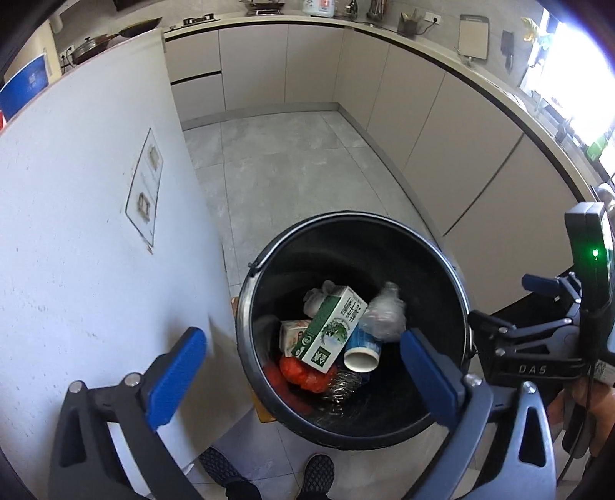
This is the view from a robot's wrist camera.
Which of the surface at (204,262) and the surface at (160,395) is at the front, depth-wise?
surface at (160,395)

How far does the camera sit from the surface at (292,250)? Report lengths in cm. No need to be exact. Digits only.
24

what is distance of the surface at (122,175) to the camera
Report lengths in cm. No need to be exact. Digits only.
18

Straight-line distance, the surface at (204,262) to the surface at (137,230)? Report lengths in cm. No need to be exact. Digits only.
34

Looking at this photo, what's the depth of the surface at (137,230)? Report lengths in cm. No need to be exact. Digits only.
21

